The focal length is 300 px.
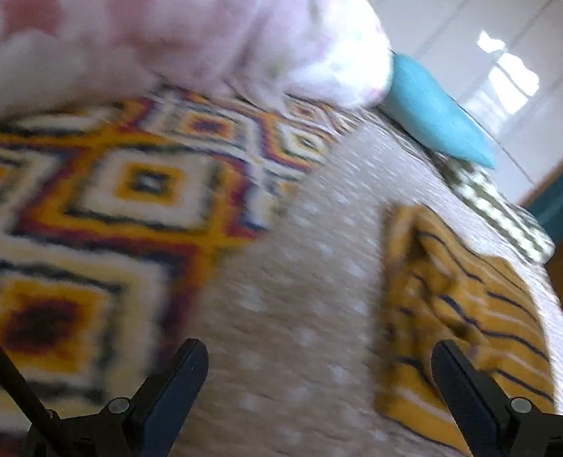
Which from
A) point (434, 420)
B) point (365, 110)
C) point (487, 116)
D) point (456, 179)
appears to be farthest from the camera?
point (487, 116)

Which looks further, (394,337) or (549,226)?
(549,226)

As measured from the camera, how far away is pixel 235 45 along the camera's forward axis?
275 mm

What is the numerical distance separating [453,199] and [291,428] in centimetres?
65.2

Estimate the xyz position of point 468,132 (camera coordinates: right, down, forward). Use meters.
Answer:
(0.477, -0.267, 0.648)

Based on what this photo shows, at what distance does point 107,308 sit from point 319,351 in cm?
12.1

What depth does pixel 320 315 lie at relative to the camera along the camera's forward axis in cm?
18.4

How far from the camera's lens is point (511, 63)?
1395 millimetres

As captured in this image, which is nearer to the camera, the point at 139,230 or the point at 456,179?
the point at 139,230

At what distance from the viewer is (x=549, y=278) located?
7.324 feet

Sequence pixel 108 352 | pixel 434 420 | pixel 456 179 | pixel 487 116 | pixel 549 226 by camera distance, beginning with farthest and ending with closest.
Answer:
pixel 549 226, pixel 487 116, pixel 456 179, pixel 434 420, pixel 108 352

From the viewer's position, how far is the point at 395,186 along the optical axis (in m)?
0.433

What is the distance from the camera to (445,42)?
1.538 m

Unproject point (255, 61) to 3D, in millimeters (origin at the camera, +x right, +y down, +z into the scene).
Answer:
(-33, -186, 295)

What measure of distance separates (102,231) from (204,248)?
0.066 m

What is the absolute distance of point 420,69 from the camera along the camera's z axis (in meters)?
0.592

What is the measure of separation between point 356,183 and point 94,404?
0.340m

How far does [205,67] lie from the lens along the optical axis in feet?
0.973

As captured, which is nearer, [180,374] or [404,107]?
[180,374]

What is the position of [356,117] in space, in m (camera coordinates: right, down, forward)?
(0.174, -0.271, 0.672)

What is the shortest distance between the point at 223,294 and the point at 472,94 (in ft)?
7.333

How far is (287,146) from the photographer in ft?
1.141

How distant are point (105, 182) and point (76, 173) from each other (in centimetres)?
2.5
